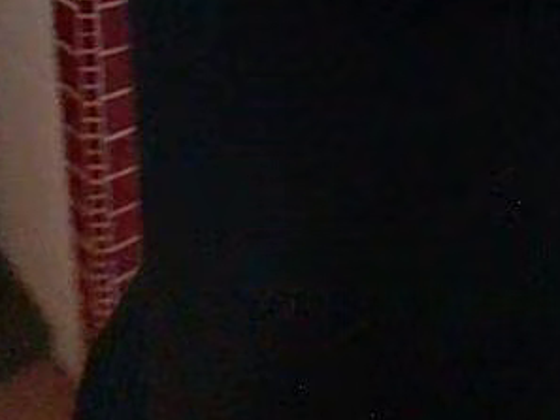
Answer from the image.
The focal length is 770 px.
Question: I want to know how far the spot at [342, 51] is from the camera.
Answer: about 67 mm

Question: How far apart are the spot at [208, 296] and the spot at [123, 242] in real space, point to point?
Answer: about 783 mm

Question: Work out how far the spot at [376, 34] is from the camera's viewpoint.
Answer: about 63 mm

